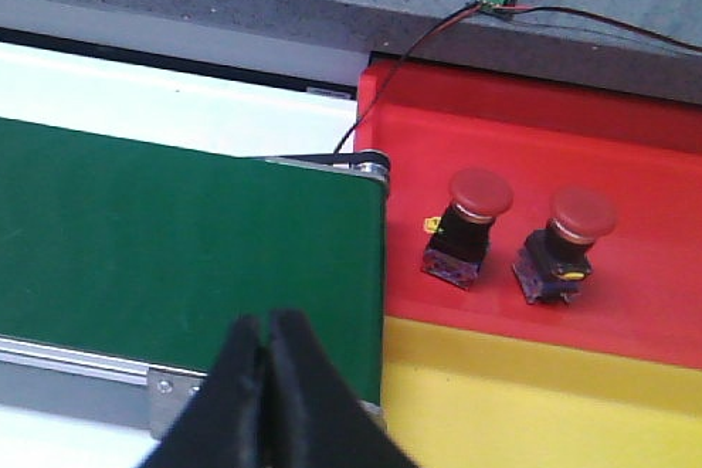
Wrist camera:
**Question:** How wide is the red button at (481, 190), so I know how far to open the claw? Say it as you would aloud.
**Answer:** four centimetres

